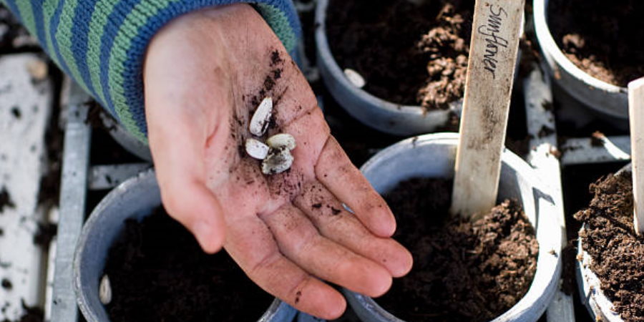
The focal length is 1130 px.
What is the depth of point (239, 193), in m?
0.487
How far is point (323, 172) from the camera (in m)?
0.513
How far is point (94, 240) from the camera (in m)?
0.546
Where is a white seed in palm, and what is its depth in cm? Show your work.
Location: (261, 117)
Edge pixels: (255, 134), (269, 97)
Apparent size = sqrt((269 - 255)^2 + (134 - 97)^2) = 40 px
Actual size: about 1.8 cm
Depth = focal length * actual size / apparent size = 1130 * 1.8 / 40 = 50.9 cm
